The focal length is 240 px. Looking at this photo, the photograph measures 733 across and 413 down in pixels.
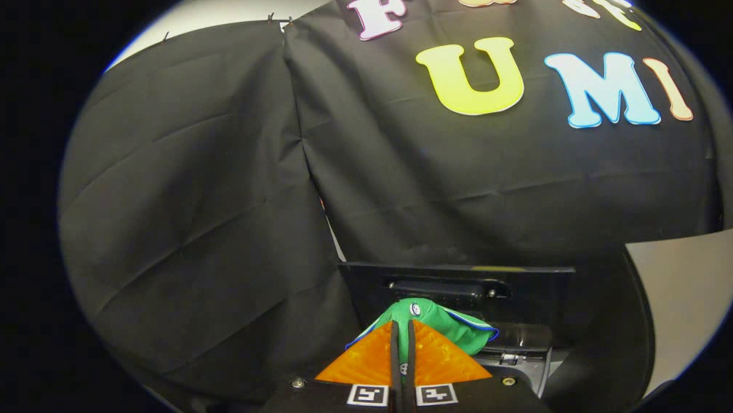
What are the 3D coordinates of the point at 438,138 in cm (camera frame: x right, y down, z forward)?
(22.1, -25.3, 70.4)

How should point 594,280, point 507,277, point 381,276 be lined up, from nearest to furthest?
point 507,277
point 381,276
point 594,280

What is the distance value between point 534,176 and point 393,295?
58.8 centimetres

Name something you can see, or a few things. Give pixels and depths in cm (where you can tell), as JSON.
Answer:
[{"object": "big black cloth", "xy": [241, 190], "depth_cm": 70.0}, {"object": "pale wall", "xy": [686, 293]}]

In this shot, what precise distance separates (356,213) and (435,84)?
57.7cm

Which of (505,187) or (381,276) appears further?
(505,187)

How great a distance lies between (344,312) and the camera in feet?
2.797

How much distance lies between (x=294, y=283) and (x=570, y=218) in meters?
0.962

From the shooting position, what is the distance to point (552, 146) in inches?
21.21

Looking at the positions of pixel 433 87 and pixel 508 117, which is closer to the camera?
pixel 508 117

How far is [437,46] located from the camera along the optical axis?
23.91 inches

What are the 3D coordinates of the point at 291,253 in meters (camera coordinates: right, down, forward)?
(-0.264, 0.180, 0.781)

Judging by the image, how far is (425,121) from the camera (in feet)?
2.312

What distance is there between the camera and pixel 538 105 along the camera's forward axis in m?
0.525

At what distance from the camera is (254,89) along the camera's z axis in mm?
726

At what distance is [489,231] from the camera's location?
2.296 feet

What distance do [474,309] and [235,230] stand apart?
700 millimetres

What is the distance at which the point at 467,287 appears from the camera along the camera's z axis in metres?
0.270
